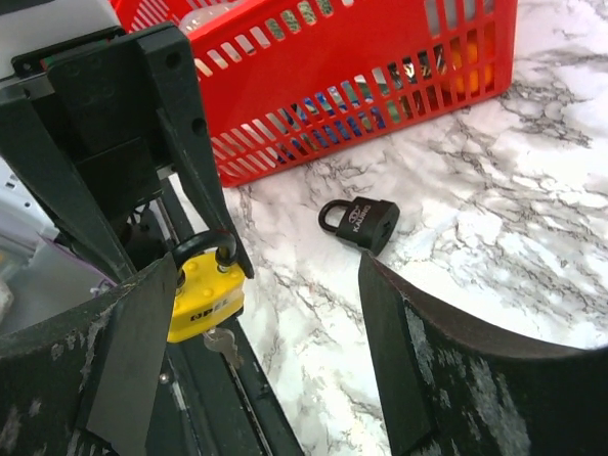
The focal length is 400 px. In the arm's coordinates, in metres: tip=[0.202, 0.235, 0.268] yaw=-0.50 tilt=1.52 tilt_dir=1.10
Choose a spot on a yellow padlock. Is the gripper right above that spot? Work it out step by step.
Yellow padlock: at (211, 294)
Spot straight below the gripper: (421, 397)
Error right in the picture ~ -0.048 m
Error up in the picture ~ 0.011 m
Picture right, in the arm's axes = (cos(yaw), sin(yaw)) = (cos(-0.50), sin(-0.50)) = (0.878, -0.479)
Picture up, in the arm's axes = (-sin(yaw), cos(yaw)) = (0.479, 0.878)
Move = error right * picture right + error up * picture up = -0.048 * (0.878, -0.479) + 0.011 * (0.479, 0.878) = (-0.037, 0.033) m
Target = tip + move = (0.202, 0.235) + (-0.037, 0.033) = (0.165, 0.268) m
Distance to move = sqrt((-0.037)**2 + 0.033**2) = 0.050 m
Lined up (within 0.02 m)? 0.050 >= 0.02, so no
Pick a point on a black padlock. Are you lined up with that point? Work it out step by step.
Black padlock: at (367, 223)
Spot straight below the gripper: (421, 397)
Error right in the picture ~ -0.013 m
Error up in the picture ~ 0.160 m
Picture right, in the arm's axes = (cos(yaw), sin(yaw)) = (cos(-0.50), sin(-0.50)) = (0.878, -0.479)
Picture up, in the arm's axes = (-sin(yaw), cos(yaw)) = (0.479, 0.878)
Move = error right * picture right + error up * picture up = -0.013 * (0.878, -0.479) + 0.160 * (0.479, 0.878) = (0.065, 0.147) m
Target = tip + move = (0.202, 0.235) + (0.065, 0.147) = (0.267, 0.382) m
Distance to move = sqrt(0.065**2 + 0.147**2) = 0.161 m
Lined up (within 0.02 m)? 0.161 >= 0.02, so no
